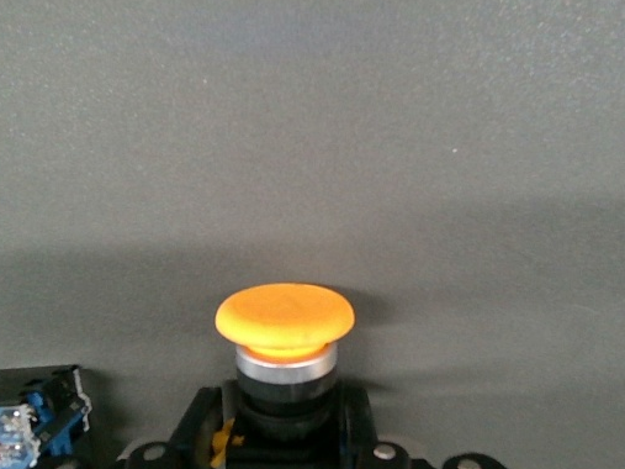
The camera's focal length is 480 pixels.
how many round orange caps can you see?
there's just one.
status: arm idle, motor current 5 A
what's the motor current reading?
the motor current is 5 A.
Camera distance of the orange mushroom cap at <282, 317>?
about 13.3 centimeters
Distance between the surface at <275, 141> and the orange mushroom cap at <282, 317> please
about 5.4 centimeters
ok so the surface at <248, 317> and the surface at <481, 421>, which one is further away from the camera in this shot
the surface at <481, 421>
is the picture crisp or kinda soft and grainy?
it's a bit soft and grainy.
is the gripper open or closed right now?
can't tell, there aren't any clear gripper jaws in view.
